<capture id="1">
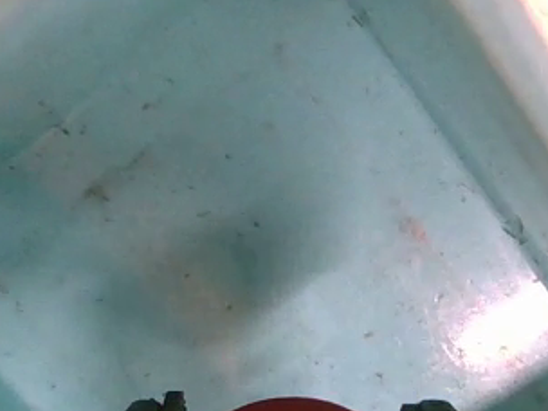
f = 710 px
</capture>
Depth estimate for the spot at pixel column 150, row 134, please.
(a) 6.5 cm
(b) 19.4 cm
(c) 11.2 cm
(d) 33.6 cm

c

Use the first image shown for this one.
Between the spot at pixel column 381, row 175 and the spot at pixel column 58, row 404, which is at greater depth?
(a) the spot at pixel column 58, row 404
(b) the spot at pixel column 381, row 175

a

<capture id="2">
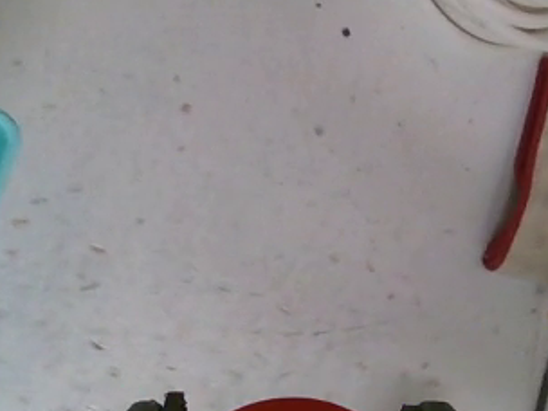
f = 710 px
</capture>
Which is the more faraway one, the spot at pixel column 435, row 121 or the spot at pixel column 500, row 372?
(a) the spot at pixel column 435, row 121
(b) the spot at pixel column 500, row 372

b

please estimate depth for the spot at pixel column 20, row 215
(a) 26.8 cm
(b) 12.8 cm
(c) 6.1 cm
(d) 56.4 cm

a

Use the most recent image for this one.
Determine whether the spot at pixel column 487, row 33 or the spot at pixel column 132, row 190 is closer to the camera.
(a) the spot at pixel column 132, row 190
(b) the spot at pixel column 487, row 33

a

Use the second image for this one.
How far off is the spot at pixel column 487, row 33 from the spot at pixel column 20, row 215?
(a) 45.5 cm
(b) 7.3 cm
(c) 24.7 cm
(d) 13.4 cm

c

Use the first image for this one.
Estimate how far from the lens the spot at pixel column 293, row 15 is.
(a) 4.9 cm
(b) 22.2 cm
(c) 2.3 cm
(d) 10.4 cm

d

